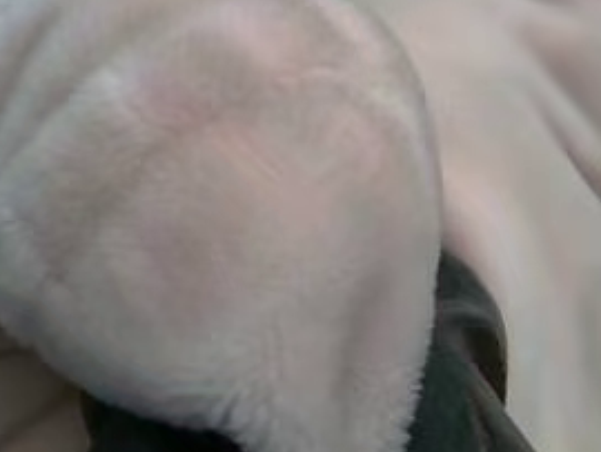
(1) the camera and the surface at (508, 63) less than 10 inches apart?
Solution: Yes
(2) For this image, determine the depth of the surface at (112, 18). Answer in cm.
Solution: 6.8
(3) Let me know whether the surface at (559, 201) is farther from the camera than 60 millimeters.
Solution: Yes
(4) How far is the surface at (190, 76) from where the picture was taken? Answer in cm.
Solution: 6.4
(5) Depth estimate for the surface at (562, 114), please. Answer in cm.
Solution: 13.7
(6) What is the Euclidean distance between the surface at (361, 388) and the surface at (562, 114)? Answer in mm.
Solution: 87
